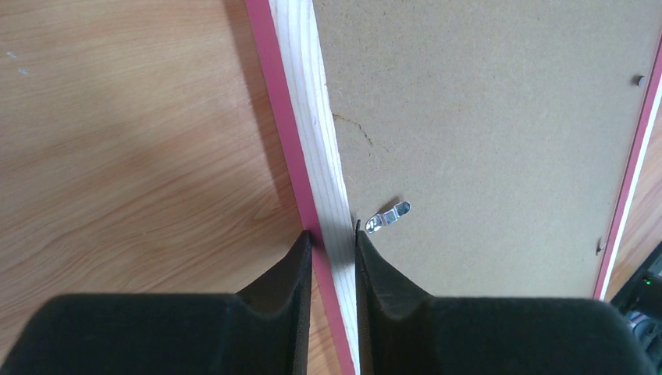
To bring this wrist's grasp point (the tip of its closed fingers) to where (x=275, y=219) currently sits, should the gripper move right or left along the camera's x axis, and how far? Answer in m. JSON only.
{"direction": "left", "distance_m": 0.024}

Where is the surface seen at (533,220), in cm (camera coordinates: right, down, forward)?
(15.0, 2.3, 25.5)

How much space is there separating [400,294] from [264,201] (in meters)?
0.073

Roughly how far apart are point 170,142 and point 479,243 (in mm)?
193

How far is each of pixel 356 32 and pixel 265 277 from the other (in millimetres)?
92

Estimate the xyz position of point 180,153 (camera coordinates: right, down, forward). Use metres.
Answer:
(-0.051, -0.012, 0.110)

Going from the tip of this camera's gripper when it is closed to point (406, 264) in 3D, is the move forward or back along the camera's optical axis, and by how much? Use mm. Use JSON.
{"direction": "forward", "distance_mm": 35}

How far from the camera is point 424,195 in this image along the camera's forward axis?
0.174 metres

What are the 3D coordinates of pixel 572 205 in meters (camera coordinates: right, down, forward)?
(0.204, 0.012, 0.288)

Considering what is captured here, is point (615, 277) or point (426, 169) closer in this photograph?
point (426, 169)

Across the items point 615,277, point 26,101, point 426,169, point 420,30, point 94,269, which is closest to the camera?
point 26,101

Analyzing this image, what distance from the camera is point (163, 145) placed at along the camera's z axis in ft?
0.351

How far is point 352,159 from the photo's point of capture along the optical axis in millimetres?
141

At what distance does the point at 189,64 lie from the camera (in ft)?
0.337

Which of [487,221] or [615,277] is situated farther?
[615,277]

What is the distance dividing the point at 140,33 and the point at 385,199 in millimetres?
113

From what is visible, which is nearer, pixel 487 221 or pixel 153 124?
pixel 153 124

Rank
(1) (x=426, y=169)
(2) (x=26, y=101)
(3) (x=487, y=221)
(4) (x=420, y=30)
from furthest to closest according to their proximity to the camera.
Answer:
1. (3) (x=487, y=221)
2. (1) (x=426, y=169)
3. (4) (x=420, y=30)
4. (2) (x=26, y=101)

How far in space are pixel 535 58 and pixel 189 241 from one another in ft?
0.675

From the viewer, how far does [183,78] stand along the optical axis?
10.3 centimetres

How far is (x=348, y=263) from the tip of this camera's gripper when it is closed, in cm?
1.6

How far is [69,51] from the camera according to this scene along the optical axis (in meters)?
0.087

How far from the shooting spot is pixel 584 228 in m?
0.323

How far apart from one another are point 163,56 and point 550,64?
212 millimetres

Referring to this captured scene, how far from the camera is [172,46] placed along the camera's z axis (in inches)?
3.90

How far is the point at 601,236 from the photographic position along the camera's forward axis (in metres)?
0.359

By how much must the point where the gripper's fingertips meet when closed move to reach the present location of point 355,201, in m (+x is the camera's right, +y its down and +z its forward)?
(0.009, -0.014, 0.000)
